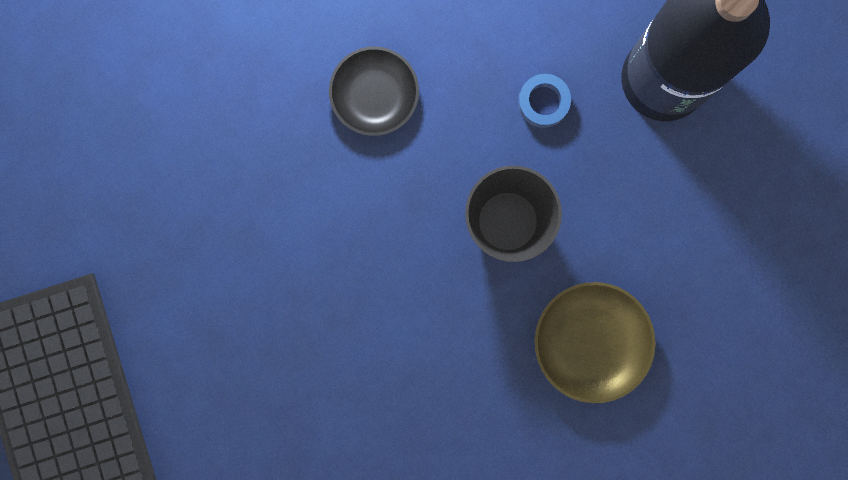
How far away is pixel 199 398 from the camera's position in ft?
4.225

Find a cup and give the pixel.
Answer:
[513, 213]

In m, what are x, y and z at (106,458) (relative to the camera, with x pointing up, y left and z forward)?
(-0.212, 0.308, 1.267)

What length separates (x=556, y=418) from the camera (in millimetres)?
1286

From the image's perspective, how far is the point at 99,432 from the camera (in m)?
1.268

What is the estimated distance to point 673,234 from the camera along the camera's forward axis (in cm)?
130.0

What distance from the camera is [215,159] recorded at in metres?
1.306

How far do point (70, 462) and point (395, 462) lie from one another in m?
0.315

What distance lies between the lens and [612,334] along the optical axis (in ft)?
4.227

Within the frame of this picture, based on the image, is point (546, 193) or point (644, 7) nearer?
point (546, 193)

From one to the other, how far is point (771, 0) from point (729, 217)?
0.224 m

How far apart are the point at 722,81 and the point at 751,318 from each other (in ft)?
0.941

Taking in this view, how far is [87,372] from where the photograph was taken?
1273 mm

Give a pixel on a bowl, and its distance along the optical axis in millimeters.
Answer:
[595,342], 1288 millimeters

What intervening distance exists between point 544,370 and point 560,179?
0.191 metres

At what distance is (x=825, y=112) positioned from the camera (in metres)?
1.309

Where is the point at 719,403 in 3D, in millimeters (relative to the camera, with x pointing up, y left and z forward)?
(-161, -291, 1287)
